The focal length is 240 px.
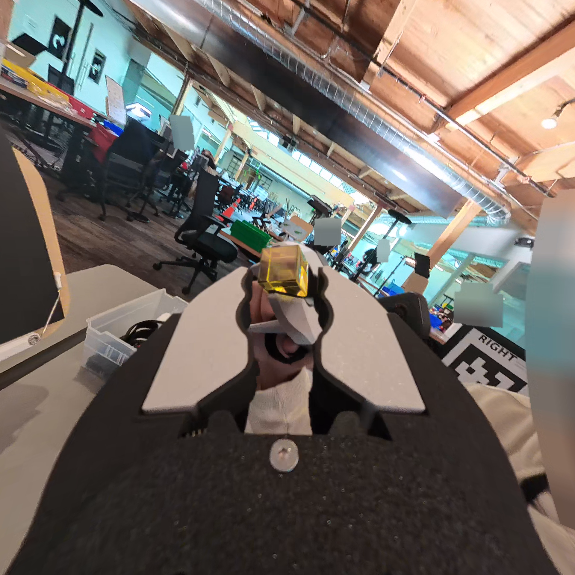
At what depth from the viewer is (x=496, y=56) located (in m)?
2.43

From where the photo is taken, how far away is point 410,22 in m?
2.62

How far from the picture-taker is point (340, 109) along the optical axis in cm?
367.8

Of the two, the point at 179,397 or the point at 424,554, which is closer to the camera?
the point at 424,554

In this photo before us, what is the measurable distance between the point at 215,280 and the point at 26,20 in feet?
19.82

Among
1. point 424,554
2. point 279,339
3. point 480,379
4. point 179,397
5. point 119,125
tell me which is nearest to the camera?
point 424,554

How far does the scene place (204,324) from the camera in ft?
0.28

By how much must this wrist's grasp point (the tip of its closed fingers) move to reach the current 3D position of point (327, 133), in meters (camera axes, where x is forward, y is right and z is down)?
(3.719, 0.646, -2.452)

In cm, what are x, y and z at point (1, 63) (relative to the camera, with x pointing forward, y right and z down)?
(178.6, -212.0, -165.5)

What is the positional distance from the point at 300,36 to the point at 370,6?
105.7 centimetres

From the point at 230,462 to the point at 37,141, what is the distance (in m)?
5.26

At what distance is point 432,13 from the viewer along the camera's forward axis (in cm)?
240.8

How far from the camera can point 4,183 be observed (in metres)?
0.27

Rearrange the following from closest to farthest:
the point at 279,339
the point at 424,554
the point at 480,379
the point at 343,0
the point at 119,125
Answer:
the point at 424,554
the point at 279,339
the point at 480,379
the point at 343,0
the point at 119,125

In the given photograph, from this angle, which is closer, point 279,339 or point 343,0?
point 279,339

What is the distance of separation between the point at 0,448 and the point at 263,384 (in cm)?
32.8

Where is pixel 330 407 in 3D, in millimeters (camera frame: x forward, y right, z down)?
(74, 13, 37)

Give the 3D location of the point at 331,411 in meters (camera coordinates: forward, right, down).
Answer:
(0.074, 0.014, 0.038)

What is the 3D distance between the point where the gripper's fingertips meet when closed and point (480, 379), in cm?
84.6

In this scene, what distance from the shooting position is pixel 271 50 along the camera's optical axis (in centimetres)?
312.5

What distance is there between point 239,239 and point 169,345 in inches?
70.79

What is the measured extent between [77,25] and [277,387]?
525.9 centimetres

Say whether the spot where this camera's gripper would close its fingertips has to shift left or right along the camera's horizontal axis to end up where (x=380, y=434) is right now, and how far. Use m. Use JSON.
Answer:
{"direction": "right", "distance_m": 0.025}

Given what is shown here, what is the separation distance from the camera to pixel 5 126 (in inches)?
128.76

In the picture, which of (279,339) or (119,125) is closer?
(279,339)

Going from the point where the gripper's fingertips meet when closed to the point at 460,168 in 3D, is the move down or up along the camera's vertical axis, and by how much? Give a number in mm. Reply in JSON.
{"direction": "up", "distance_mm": 1664}

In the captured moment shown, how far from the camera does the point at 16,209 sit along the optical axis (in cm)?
27.3
